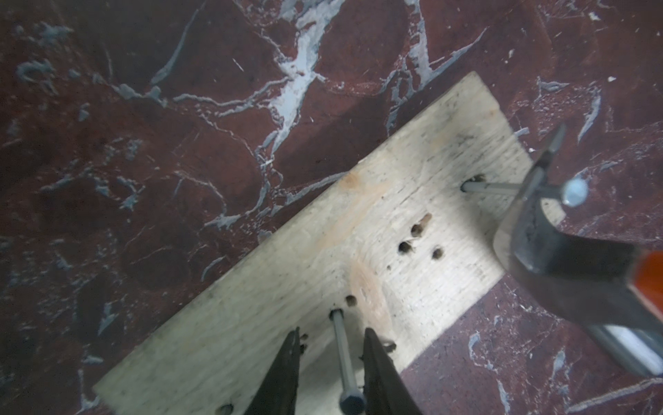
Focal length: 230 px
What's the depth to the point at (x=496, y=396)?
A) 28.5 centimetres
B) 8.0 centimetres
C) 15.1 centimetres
C
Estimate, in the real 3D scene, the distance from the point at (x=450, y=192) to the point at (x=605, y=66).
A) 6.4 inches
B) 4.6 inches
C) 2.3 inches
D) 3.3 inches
A
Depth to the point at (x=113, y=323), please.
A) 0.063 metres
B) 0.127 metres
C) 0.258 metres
B
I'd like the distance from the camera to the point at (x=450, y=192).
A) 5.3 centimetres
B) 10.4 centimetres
B
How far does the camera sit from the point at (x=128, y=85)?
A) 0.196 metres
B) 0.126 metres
B
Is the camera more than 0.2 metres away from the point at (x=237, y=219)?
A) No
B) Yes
A
